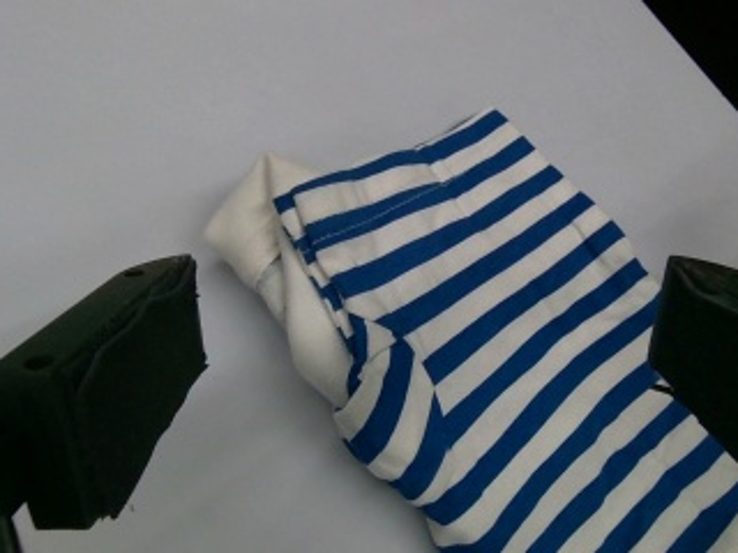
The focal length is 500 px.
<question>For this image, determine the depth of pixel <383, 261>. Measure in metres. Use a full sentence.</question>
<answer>The depth of pixel <383, 261> is 0.174 metres.</answer>
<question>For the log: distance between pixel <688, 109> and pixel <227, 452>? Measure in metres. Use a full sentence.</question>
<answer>In the real scene, pixel <688, 109> and pixel <227, 452> are separated by 0.345 metres, point to point.</answer>
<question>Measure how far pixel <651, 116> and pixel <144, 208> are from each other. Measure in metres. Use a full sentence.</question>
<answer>The Euclidean distance from pixel <651, 116> to pixel <144, 208> measures 0.295 metres.</answer>
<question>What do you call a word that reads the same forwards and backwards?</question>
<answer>A word that reads the same in both directions is called a palindrome.</answer>
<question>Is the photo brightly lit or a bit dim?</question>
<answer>The photo is a bit dim, with soft and muted light.</answer>
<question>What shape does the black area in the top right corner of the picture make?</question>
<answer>It makes a roughly triangular shape.</answer>
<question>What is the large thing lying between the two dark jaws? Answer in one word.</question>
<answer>Fabric</answer>
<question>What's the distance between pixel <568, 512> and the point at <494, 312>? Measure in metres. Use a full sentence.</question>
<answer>A straight line from pixel <568, 512> to the point at <494, 312> would be 0.076 metres long.</answer>
